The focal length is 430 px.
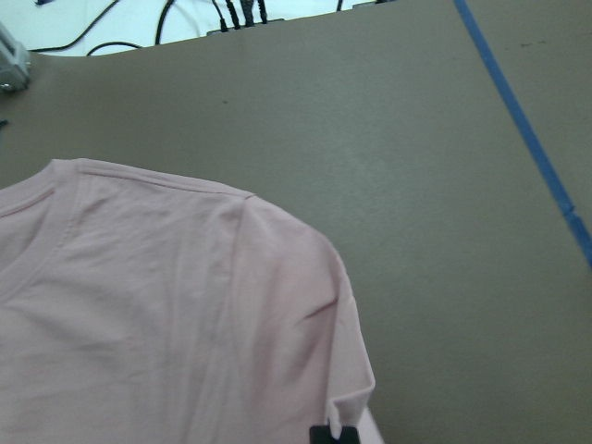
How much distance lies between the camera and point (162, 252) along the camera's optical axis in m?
0.288

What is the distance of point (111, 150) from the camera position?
12.93 inches

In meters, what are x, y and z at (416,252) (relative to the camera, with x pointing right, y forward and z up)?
(0.078, 0.278, -0.020)

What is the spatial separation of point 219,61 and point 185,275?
189 millimetres

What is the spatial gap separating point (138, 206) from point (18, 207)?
9.0 centimetres

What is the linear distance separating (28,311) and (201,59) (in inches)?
9.21

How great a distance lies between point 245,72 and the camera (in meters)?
0.355

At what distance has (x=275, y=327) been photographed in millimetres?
262

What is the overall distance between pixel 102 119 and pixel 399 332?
10.87 inches

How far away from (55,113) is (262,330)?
0.249m

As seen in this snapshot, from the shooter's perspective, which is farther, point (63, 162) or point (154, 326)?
point (63, 162)

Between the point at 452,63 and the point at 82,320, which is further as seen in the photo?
the point at 452,63

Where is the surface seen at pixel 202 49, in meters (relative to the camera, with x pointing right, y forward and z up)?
(-0.082, 0.370, 0.148)

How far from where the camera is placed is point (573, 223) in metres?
0.280

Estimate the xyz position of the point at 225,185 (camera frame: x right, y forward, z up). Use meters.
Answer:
(-0.052, 0.309, 0.025)

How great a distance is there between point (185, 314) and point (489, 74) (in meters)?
0.292

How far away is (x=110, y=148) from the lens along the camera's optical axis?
1.079 feet

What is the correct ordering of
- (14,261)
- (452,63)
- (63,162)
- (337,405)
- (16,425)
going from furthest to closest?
(452,63)
(63,162)
(14,261)
(16,425)
(337,405)

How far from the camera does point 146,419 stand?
244mm

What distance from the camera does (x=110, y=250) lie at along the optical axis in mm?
292

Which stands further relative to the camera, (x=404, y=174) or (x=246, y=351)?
(x=404, y=174)

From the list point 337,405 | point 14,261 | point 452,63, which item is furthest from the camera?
point 452,63

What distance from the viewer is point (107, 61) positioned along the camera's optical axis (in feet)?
1.212
